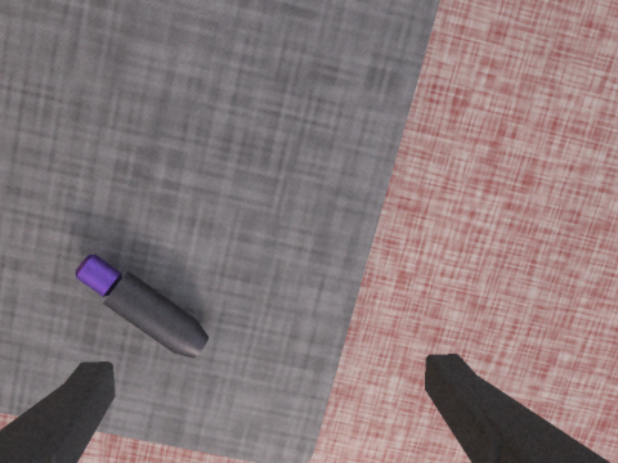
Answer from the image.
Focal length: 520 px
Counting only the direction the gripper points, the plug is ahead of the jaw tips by 5.5 cm.
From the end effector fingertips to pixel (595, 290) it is 14.5 cm.
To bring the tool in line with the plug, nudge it left.
